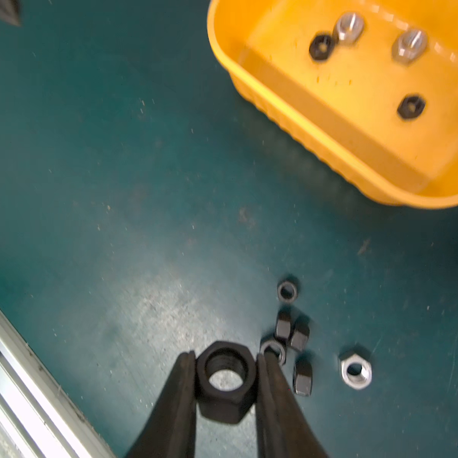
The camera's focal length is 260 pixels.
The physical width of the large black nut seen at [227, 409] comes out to 2 centimeters.
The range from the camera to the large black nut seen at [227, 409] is 8 centimeters.
